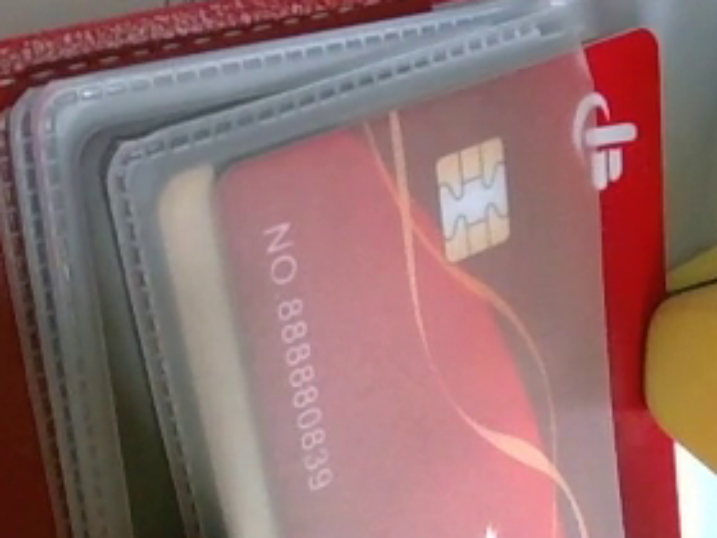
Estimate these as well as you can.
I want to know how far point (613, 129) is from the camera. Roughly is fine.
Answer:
Around 11 centimetres.
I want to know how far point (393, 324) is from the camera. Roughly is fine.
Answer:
Around 10 centimetres.
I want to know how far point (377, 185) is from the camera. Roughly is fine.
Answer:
Around 9 centimetres.
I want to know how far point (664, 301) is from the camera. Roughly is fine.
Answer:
Around 12 centimetres.
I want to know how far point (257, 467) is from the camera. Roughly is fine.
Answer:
Around 9 centimetres.
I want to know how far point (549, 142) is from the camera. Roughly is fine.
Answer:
Around 11 centimetres.
